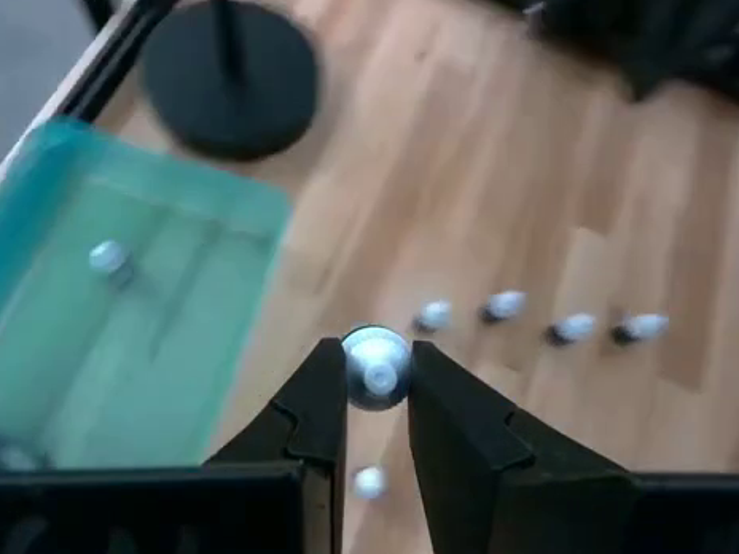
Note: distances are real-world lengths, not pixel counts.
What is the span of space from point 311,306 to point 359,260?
0.054 m

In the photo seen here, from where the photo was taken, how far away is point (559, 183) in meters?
0.465

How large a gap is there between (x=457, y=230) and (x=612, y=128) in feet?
0.633

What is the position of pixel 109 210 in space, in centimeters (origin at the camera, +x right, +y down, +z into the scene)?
(-20.3, -5.2, 39.0)

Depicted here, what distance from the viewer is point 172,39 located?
42.1 centimetres

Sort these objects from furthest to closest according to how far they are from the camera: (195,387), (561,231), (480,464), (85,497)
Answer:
(561,231) → (195,387) → (480,464) → (85,497)

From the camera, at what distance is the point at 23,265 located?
14.25 inches

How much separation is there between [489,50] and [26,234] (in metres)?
0.434

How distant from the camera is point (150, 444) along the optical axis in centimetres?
34.4

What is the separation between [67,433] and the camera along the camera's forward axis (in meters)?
0.336

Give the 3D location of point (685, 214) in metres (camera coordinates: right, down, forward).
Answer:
(0.282, -0.056, 0.475)

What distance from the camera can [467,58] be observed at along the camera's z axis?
1.619 ft

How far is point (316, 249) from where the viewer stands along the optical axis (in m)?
0.409

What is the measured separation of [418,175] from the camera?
44.5 cm

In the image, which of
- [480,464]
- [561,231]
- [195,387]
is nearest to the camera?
[480,464]

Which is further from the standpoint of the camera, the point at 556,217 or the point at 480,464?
the point at 556,217

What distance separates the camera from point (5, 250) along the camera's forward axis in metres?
0.349

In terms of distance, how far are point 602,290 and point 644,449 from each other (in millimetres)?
127

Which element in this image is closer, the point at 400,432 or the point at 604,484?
the point at 604,484

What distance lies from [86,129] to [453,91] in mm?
312

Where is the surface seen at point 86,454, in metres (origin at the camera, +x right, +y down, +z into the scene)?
(-0.191, 0.120, 0.335)

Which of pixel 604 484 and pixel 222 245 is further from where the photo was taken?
pixel 222 245

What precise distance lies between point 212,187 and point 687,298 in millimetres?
407
